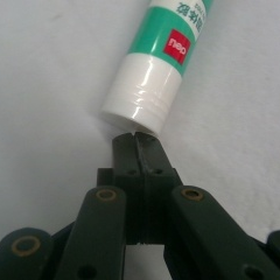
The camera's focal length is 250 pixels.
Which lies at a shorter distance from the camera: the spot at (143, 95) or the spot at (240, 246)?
The spot at (240, 246) is closer.
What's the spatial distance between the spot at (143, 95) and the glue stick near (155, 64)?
Just about 1.3 cm.
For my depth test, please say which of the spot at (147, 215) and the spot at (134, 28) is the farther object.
Looks like the spot at (134, 28).
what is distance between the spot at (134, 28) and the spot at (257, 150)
Just about 8.0 cm.
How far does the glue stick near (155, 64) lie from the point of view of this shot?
Roughly 10.4 cm.
